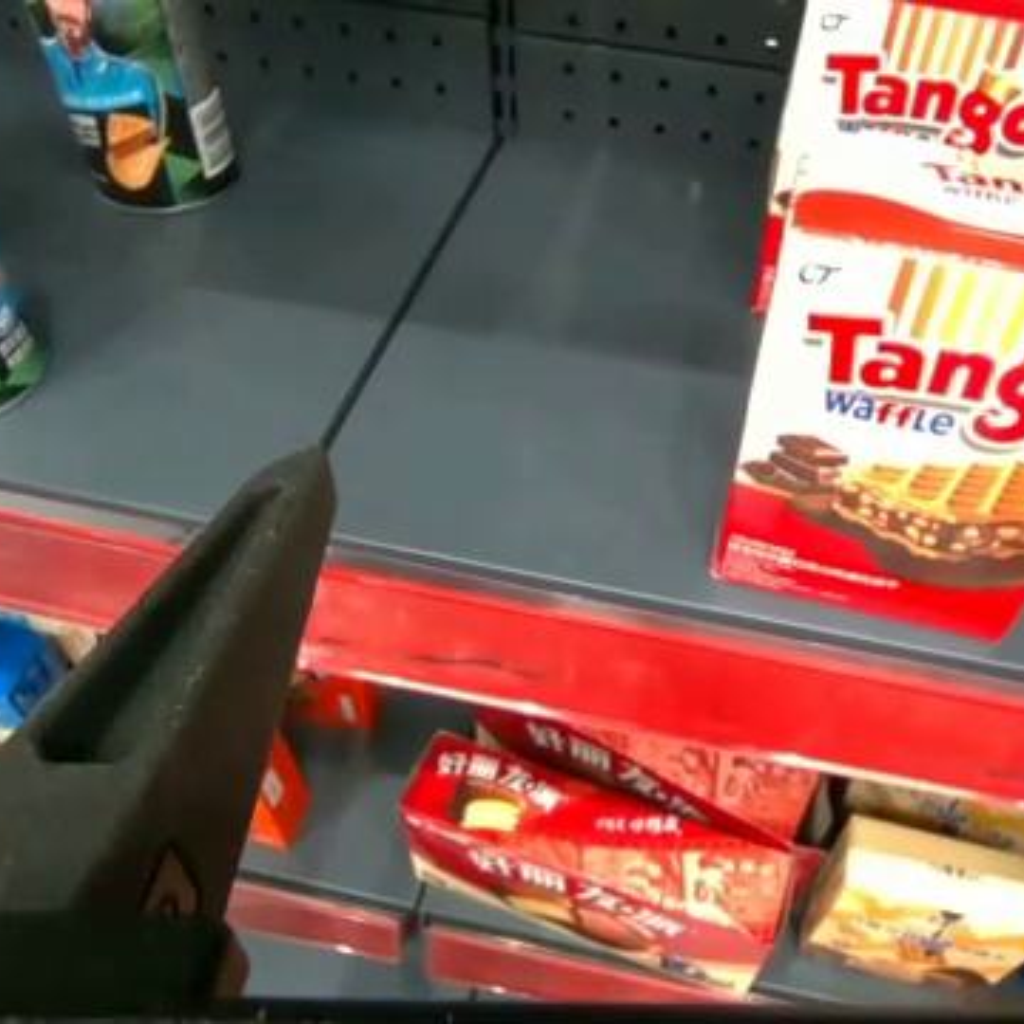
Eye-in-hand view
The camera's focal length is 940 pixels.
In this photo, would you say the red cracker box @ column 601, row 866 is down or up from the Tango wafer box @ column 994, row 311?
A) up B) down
B)
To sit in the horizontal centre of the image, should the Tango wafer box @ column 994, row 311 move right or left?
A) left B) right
A)
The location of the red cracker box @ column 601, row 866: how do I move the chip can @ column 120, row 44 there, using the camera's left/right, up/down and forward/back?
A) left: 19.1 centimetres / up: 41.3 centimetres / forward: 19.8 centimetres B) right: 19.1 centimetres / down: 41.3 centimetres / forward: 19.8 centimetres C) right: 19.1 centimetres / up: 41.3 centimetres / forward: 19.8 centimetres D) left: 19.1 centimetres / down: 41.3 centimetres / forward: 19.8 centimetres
B)
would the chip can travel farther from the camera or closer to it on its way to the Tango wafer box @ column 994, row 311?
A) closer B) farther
A)
